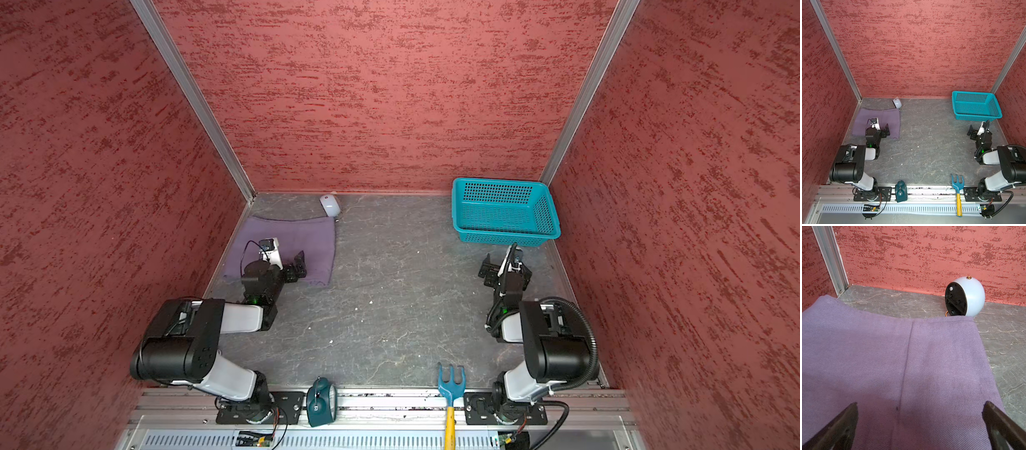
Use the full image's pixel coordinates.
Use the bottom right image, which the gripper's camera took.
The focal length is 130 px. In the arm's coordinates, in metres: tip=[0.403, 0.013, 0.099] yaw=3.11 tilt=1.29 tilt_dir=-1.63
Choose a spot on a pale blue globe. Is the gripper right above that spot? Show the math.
Pale blue globe: pixel (973, 292)
Going straight down, the gripper lands at: (914, 435)
Offset right in the picture ≈ 0.107 m
Offset up in the picture ≈ 0.204 m
Picture right, in the arm's axes = (cos(yaw), sin(yaw)) = (cos(3.11), sin(3.11)) = (-1.000, 0.032)
Picture up, in the arm's axes = (-sin(yaw), cos(yaw)) = (-0.032, -1.000)
Move = offset right × picture right + offset up × picture up = 0.107 × (-1.000, 0.032) + 0.204 × (-0.032, -1.000) = (-0.114, -0.201) m
Goal = tip + move = (0.403, 0.013) + (-0.114, -0.201) = (0.289, -0.188) m
Distance to move = √((-0.114)² + (-0.201)²) = 0.231 m
Lined up (within 0.02 m)? 0.231 ≥ 0.02, so no
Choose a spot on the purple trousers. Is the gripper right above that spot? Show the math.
Purple trousers: pixel (859, 362)
Going straight down, the gripper lands at: (914, 435)
Offset right in the picture ≈ -0.092 m
Offset up in the picture ≈ 0.089 m
Picture right, in the arm's axes = (cos(yaw), sin(yaw)) = (cos(3.11), sin(3.11)) = (-1.000, 0.032)
Picture up, in the arm's axes = (-sin(yaw), cos(yaw)) = (-0.032, -1.000)
Move = offset right × picture right + offset up × picture up = -0.092 × (-1.000, 0.032) + 0.089 × (-0.032, -1.000) = (0.089, -0.092) m
Goal = tip + move = (0.403, 0.013) + (0.089, -0.092) = (0.492, -0.079) m
Distance to move = √(0.089² + (-0.092)²) = 0.128 m
Lined up (within 0.02 m)? 0.128 ≥ 0.02, so no
